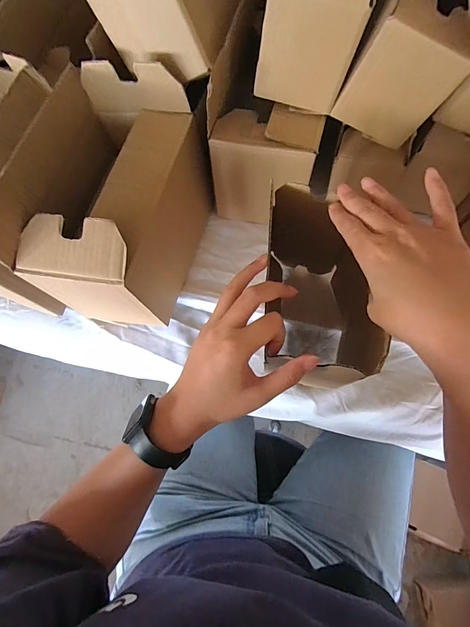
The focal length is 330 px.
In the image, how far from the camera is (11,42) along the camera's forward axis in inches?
16.53

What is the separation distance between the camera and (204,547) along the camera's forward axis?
398mm

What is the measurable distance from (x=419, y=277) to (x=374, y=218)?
0.233ft

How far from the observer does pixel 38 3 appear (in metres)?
0.426

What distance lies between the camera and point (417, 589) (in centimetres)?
88.2

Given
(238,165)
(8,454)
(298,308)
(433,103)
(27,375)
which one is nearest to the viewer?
(433,103)

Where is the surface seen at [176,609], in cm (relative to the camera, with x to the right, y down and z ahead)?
(-4.1, 20.9, 23.3)

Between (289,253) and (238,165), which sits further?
(289,253)

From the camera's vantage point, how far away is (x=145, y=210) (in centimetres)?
35.6

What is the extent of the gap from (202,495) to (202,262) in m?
0.353

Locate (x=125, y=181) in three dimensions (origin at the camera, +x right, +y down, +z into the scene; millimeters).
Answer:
(-125, -151, 376)

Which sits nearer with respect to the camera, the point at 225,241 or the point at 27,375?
the point at 225,241

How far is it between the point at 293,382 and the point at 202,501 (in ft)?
1.076

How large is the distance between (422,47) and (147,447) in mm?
434

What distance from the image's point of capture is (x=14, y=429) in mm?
1034

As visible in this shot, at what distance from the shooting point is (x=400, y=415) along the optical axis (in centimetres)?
44.9

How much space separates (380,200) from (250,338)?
16.3cm

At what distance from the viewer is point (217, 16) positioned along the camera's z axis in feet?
1.205

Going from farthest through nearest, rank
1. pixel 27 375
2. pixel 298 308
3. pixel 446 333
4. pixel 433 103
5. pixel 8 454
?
pixel 27 375, pixel 8 454, pixel 298 308, pixel 433 103, pixel 446 333

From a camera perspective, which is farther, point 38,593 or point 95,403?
point 95,403

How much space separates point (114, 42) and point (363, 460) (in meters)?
0.643

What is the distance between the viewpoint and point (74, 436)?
3.502ft

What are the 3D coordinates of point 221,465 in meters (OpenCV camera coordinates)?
(-0.022, 0.240, 0.521)
